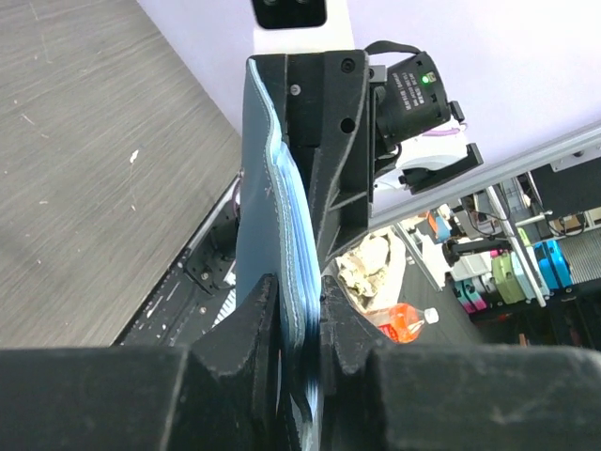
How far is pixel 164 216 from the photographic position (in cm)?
63.6

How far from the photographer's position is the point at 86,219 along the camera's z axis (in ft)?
1.73

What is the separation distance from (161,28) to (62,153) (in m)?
0.40

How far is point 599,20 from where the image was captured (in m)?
0.64

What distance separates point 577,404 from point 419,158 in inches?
18.88

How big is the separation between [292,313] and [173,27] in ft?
2.75

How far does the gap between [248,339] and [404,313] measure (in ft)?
2.77

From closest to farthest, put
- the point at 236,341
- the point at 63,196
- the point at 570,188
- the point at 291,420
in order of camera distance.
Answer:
the point at 236,341, the point at 291,420, the point at 63,196, the point at 570,188

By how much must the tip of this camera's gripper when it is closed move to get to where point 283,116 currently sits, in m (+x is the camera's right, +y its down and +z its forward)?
(-0.007, -0.073, 0.053)

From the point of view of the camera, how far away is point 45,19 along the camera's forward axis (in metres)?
0.59

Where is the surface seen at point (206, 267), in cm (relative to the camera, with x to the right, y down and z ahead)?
(-15.3, 6.8, 65.8)

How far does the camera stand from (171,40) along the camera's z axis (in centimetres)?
81.2

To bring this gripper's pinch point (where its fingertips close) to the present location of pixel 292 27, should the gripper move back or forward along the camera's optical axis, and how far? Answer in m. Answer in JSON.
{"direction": "forward", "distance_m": 0.074}

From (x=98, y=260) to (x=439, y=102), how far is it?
1.468ft

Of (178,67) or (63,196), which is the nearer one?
(63,196)

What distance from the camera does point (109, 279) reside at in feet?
1.72

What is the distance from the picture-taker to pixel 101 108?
61.0 cm

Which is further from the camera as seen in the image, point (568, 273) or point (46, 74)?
point (568, 273)

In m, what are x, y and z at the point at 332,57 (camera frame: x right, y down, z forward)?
(0.016, -0.085, 0.205)

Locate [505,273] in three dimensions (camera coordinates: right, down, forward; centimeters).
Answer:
(235.0, 55.4, 461.2)

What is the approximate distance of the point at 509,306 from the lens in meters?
4.73

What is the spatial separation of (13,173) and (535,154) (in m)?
0.85

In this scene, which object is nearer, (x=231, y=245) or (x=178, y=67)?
(x=231, y=245)

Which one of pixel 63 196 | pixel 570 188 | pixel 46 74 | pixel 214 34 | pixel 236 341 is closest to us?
pixel 236 341

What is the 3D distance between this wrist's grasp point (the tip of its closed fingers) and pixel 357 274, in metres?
0.88

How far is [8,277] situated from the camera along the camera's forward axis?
16.96 inches

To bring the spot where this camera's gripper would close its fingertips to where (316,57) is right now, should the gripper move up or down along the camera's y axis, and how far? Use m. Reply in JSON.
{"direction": "up", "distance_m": 0.105}
